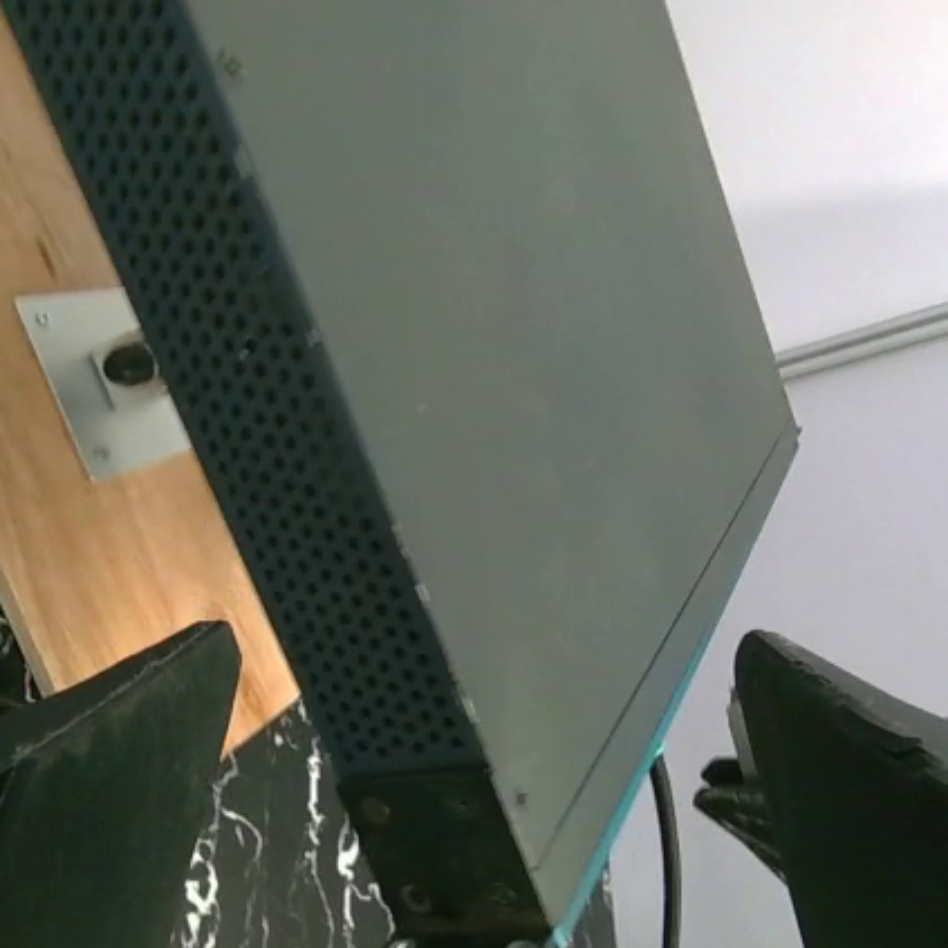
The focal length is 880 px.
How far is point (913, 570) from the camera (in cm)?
92.6
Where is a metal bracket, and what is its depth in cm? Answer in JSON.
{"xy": [126, 429], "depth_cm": 48.8}
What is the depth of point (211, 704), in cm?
13.5
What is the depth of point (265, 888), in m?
0.521
